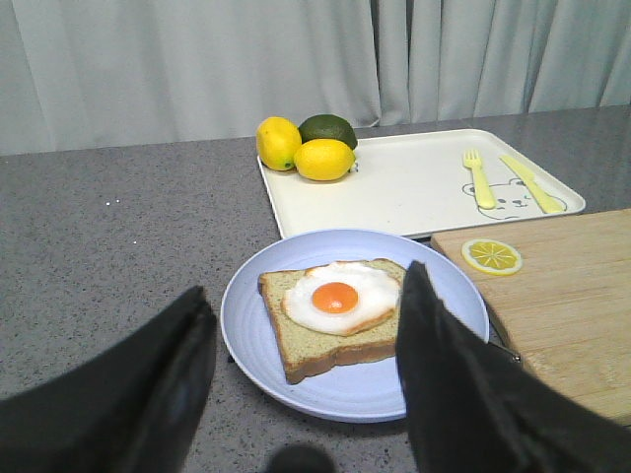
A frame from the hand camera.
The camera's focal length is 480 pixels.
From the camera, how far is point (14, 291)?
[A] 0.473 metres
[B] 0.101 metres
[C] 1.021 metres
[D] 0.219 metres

[A]

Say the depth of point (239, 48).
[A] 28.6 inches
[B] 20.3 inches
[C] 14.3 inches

[A]

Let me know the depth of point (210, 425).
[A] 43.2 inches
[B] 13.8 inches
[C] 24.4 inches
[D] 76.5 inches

[B]

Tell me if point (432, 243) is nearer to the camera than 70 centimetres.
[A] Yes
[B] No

[A]

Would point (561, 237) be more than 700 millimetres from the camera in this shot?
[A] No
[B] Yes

[A]

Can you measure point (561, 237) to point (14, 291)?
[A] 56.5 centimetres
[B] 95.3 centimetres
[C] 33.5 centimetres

[A]

